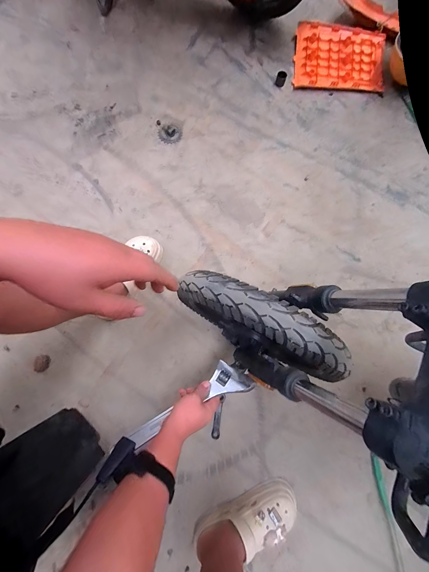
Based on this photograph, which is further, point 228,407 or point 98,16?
point 98,16

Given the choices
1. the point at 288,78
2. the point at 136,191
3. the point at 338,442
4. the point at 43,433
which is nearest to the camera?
the point at 43,433

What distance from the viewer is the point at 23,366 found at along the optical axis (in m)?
0.719

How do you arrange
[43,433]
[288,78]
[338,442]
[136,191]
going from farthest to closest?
1. [288,78]
2. [136,191]
3. [338,442]
4. [43,433]

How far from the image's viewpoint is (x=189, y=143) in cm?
86.4

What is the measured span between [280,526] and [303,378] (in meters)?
0.521

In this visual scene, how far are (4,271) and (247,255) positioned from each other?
64.3cm

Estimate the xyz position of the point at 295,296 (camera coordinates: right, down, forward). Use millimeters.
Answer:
(136, 18, 417)

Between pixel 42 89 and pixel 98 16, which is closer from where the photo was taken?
pixel 42 89

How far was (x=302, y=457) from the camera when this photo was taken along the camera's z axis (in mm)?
694

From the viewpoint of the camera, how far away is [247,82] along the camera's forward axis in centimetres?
93.2

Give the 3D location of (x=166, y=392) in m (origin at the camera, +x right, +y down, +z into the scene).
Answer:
(-0.133, 0.297, 0.699)

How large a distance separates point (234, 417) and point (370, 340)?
0.462 meters

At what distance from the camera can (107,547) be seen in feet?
0.931

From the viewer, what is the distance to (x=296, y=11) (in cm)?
91.3

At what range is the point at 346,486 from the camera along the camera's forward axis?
0.678 metres

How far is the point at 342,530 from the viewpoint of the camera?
2.138 ft

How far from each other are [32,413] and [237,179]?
920 mm

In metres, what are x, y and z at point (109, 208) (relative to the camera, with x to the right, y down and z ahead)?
(-0.345, -0.252, 0.819)

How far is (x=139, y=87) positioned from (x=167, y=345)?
0.925 meters

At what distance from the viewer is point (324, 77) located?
2.989 feet

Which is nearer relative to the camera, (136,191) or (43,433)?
(43,433)

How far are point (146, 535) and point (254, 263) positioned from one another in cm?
62.5
